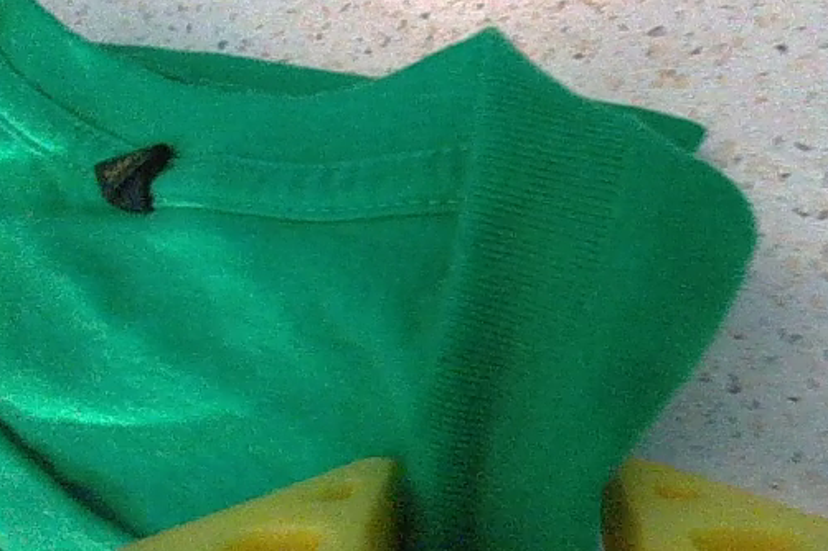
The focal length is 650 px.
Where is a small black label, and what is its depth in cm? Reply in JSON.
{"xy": [124, 177], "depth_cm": 14.2}
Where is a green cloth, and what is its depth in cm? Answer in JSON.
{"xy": [459, 268], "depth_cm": 9.5}
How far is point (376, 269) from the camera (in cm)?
12.5
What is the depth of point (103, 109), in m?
0.151
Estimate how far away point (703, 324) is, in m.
0.097
